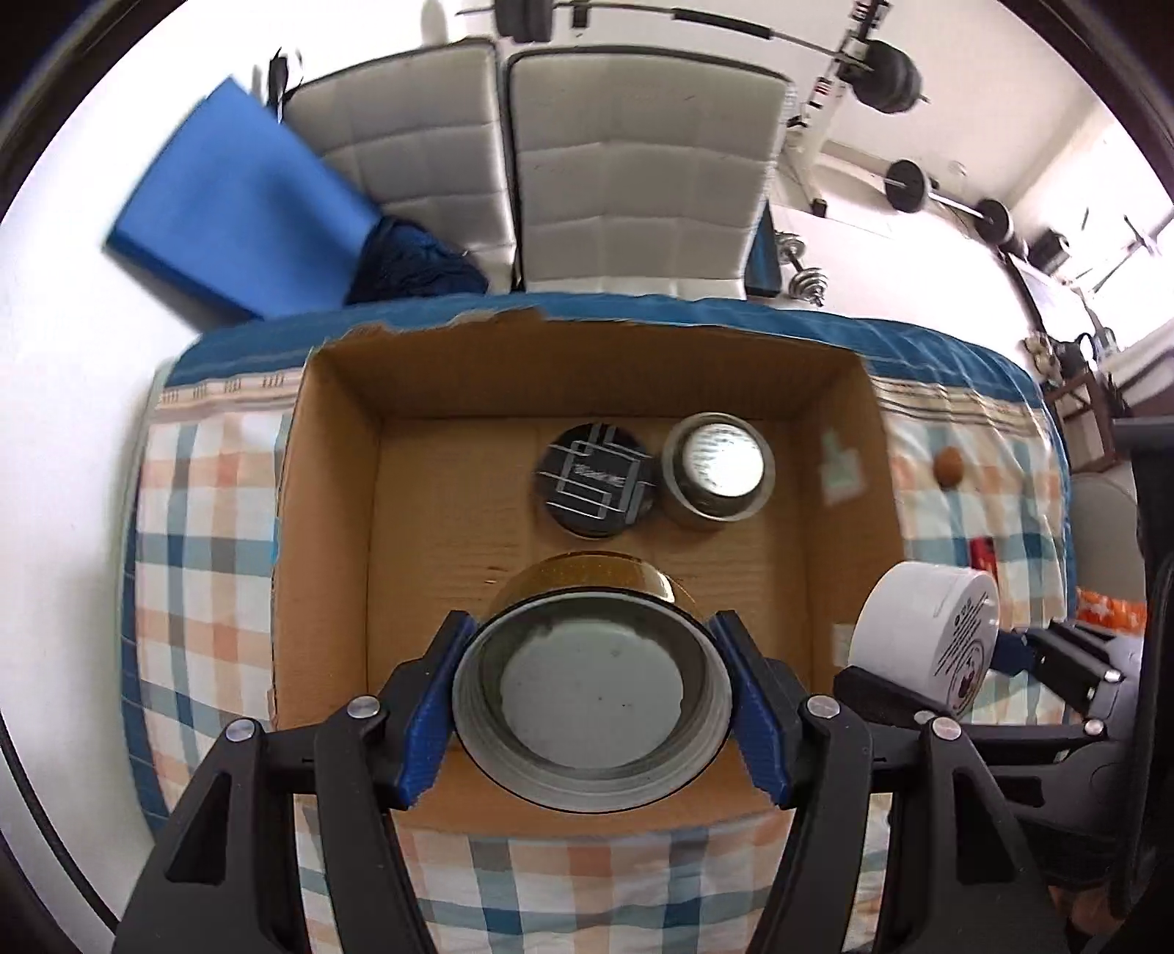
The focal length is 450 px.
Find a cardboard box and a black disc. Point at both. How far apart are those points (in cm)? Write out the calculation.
Cardboard box: at (409, 508), depth ≈ 29.2 cm
Black disc: at (593, 478), depth ≈ 28.0 cm
Offset across the image ≈ 12.8 cm
Depth offset = 29.2 − 28.0 = 1.2 cm
Distance = √(offset across the image² + depth offset²) = √(12.8² + 1.2²) = 12.9 cm
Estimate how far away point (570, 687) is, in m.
0.096
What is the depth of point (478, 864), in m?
0.234
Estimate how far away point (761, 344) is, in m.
0.229
